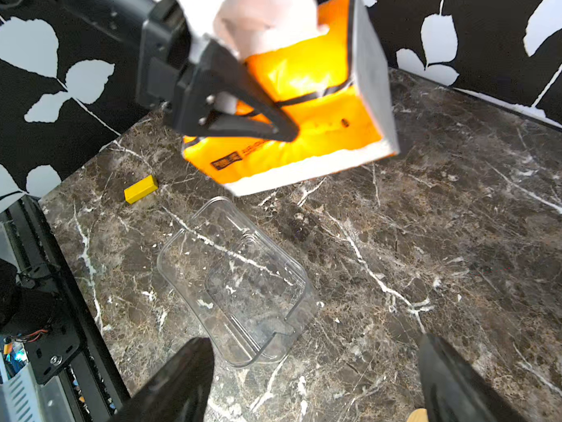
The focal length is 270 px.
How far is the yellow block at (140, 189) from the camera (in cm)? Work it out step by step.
True size ≈ 6.5 cm
Edge pixels: (125, 198), (155, 181)
Apparent size = √((155 − 125)² + (198 − 181)²) = 34 px
Distance from the camera = focal length × true size ÷ apparent size = 270 × 6.5 ÷ 34 = 51.6 cm
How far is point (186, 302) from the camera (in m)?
0.422
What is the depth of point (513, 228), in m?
0.391
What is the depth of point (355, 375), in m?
0.340
